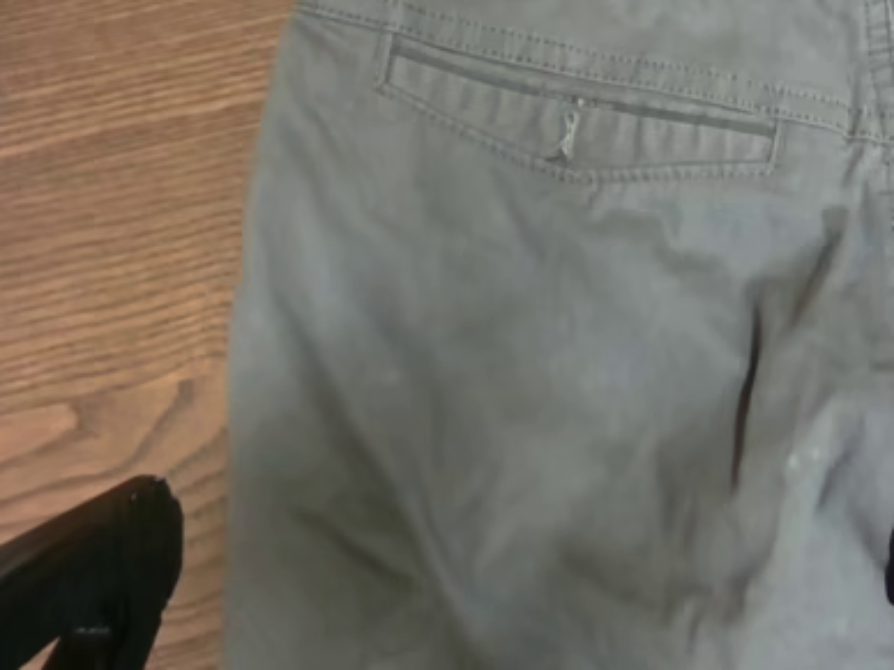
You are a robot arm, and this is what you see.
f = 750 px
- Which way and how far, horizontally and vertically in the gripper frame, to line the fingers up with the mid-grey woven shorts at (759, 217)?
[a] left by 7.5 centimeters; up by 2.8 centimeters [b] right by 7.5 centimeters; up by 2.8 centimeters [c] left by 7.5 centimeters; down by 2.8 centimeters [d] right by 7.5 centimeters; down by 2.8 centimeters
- d
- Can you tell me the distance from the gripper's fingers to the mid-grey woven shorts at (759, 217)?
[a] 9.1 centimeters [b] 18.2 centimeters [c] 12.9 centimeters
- b
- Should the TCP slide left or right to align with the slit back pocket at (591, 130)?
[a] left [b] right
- b
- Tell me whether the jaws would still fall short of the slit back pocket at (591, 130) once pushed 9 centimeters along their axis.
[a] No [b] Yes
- b
